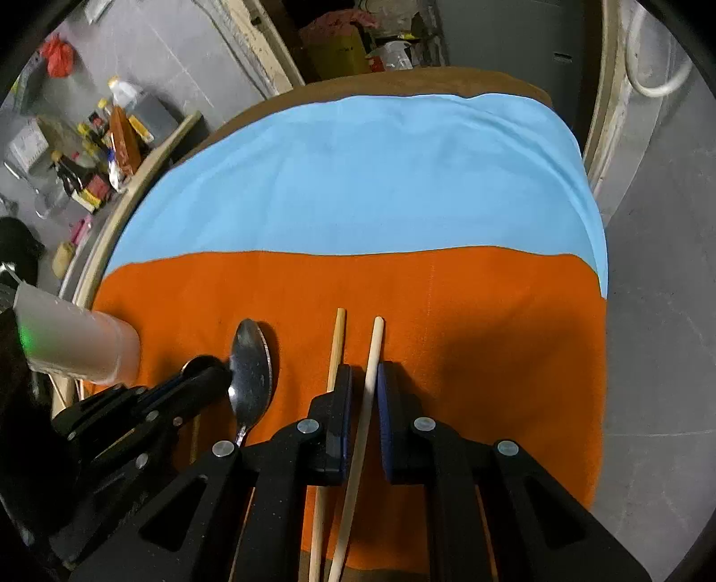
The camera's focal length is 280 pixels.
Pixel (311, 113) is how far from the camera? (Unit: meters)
The depth is 0.191 meters.

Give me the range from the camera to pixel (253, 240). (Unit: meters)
Roughly 0.164 meters.

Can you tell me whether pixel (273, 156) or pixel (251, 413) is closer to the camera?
Pixel (251, 413) sits closer.

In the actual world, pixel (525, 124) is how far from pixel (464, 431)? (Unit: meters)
Straight line: 0.193 meters.

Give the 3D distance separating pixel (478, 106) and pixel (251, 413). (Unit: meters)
I get 0.244 meters.

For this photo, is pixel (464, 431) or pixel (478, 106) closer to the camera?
Pixel (464, 431), it seems.

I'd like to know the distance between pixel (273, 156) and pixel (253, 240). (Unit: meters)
Roughly 0.077 meters.

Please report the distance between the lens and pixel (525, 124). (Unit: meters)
It's about 0.135 meters away.

